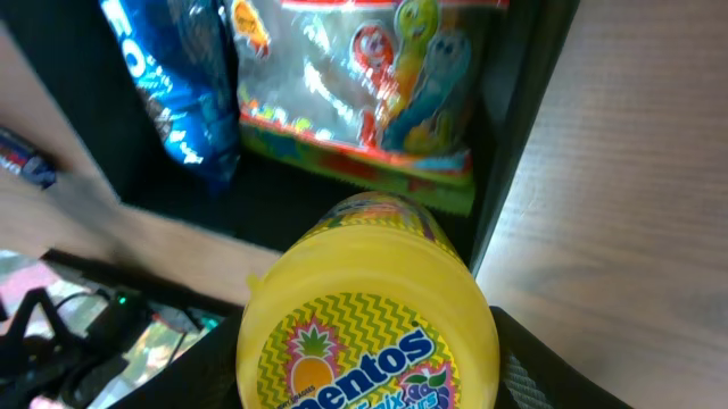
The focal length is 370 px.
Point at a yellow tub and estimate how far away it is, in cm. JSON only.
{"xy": [367, 328], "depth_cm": 6.5}
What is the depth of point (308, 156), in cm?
20.6
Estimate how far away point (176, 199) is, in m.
0.206
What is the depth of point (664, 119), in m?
0.153
